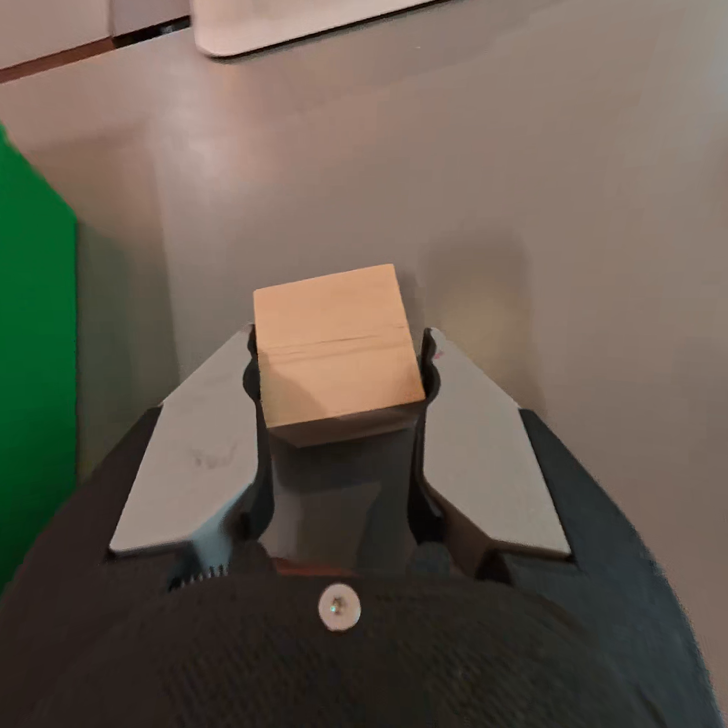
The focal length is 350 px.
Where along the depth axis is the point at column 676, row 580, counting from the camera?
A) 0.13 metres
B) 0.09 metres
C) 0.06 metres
A)
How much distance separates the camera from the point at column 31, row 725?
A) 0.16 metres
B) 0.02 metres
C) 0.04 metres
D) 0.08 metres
C)
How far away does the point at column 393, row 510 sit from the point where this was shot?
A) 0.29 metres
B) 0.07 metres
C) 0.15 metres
C)
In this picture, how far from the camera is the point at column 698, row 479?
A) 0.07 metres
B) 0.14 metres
B)
